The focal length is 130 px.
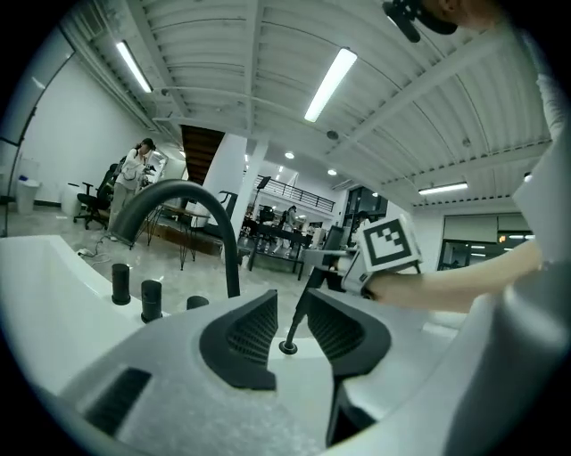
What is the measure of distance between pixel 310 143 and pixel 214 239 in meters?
2.901

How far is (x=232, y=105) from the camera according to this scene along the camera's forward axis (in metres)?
1.952

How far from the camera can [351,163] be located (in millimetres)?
2987

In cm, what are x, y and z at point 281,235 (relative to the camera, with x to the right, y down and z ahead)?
(-13.7, 17.8, 235.4)

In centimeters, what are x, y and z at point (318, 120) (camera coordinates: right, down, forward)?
(51.0, -186.7, 201.6)

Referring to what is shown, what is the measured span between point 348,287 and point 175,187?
0.262 meters

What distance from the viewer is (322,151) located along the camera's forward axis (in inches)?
112.29

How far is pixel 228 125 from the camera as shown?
2341 millimetres

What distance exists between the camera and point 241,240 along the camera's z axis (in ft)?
9.092

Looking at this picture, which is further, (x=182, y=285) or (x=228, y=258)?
(x=182, y=285)

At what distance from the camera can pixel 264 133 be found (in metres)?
2.543

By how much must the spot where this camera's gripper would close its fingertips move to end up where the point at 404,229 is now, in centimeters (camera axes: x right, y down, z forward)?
(14.9, -4.8, 4.2)

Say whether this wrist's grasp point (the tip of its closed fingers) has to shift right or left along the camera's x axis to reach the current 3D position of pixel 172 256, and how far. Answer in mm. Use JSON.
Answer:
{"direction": "left", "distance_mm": 1779}

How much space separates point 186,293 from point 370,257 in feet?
5.056

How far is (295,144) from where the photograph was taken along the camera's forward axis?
8.895 feet

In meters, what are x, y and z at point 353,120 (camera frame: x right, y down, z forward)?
(1.058, -1.729, 1.763)

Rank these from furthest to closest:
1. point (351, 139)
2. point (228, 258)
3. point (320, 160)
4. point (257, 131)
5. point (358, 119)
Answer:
1. point (320, 160)
2. point (257, 131)
3. point (351, 139)
4. point (358, 119)
5. point (228, 258)

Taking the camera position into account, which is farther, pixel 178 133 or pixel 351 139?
pixel 178 133

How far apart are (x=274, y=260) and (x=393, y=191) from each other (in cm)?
388.8

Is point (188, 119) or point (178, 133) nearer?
point (188, 119)

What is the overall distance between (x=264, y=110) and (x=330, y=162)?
1805 mm

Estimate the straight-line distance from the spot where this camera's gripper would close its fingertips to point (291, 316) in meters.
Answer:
1.445

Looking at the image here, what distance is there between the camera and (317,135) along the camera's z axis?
2.420 metres

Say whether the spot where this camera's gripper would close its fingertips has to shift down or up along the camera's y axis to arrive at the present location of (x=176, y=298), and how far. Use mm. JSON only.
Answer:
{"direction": "down", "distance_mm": 600}

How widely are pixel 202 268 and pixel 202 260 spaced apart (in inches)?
13.02

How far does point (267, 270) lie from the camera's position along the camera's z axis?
8.318 ft

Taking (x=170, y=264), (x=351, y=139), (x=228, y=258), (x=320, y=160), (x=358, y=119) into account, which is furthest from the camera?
(x=320, y=160)
